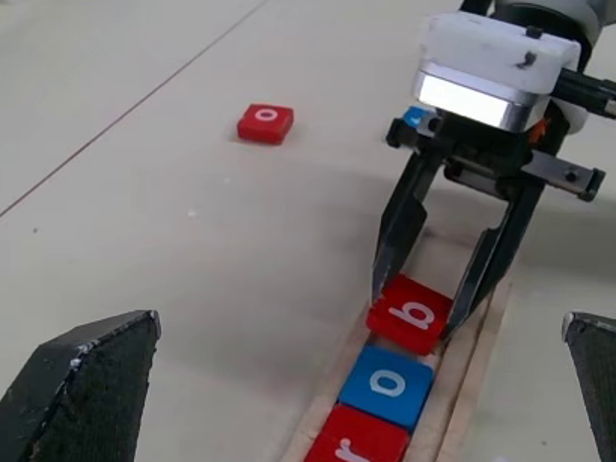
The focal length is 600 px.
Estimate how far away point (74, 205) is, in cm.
31.8
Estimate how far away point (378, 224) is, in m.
0.309
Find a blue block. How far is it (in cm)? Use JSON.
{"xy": [387, 384], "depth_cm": 23.6}
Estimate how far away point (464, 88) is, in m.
0.191
